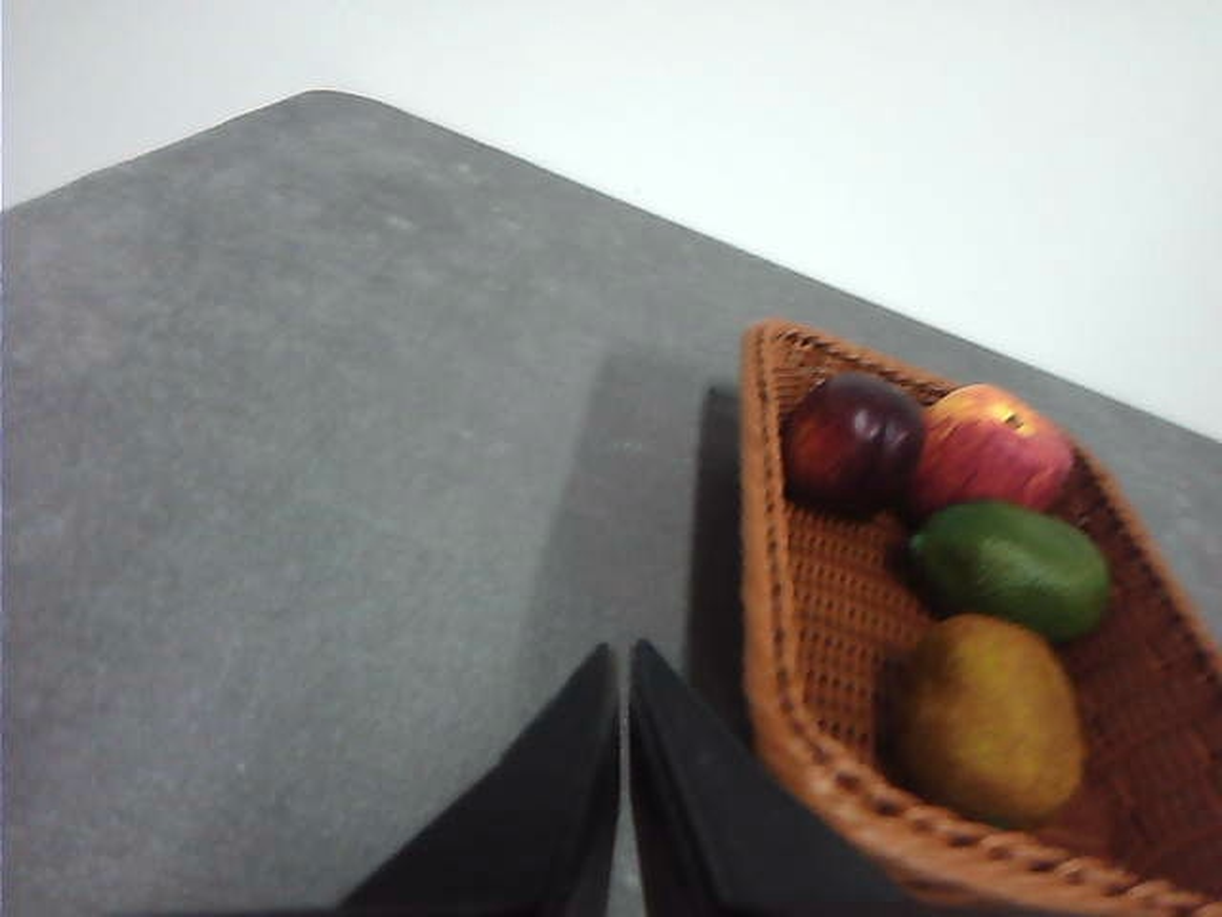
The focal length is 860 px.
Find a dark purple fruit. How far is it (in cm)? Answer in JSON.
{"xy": [850, 440], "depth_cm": 37.4}
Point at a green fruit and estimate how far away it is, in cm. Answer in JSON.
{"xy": [1012, 568], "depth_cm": 34.5}
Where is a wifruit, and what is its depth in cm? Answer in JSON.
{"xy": [990, 715], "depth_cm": 26.3}
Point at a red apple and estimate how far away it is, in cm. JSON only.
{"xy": [990, 447], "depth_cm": 38.4}
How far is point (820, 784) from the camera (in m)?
0.212
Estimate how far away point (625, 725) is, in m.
0.270
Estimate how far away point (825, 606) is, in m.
0.350
